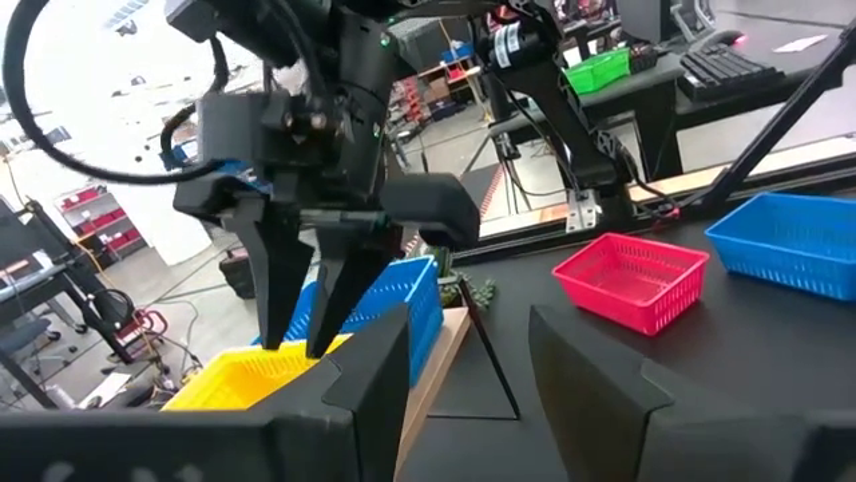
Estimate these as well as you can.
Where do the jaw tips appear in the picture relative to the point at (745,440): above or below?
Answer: above
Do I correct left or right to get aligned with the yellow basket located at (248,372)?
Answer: left
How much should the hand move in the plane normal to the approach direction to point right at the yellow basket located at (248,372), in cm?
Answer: left: 16.2 centimetres and down: 16.4 centimetres
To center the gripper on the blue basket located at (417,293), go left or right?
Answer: left
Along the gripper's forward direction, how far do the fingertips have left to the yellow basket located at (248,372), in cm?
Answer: 20.1 centimetres
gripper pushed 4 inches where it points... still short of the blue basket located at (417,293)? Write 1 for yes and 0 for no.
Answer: 1
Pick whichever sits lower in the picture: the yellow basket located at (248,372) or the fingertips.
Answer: the yellow basket located at (248,372)
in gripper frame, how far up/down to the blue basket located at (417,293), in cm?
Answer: down: 10.1 centimetres
